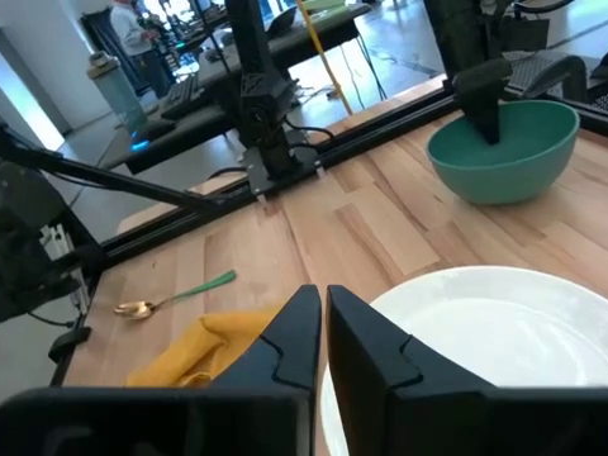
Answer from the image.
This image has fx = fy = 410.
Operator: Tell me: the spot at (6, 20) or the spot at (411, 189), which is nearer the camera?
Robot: spot at (411, 189)
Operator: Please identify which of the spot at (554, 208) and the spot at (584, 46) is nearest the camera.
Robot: spot at (554, 208)
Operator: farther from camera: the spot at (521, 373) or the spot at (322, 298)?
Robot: spot at (322, 298)
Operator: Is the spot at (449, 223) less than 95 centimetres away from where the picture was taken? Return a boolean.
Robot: true
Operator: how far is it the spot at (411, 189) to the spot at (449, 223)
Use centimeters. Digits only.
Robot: 9.6
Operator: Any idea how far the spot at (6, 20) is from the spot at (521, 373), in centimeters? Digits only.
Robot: 598.6
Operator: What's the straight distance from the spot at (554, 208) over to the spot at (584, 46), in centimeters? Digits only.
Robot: 296.7
